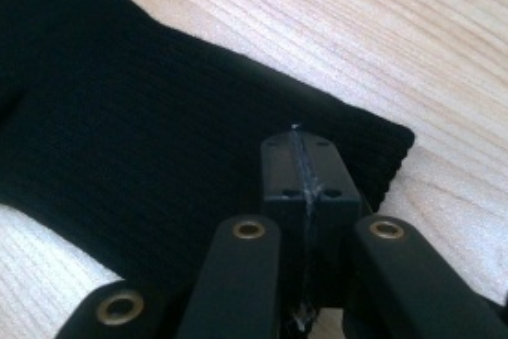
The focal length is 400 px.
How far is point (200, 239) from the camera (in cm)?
9.0
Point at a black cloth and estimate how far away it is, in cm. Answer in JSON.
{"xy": [76, 116], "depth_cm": 12.8}
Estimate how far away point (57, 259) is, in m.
0.112
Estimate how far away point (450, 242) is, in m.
0.107
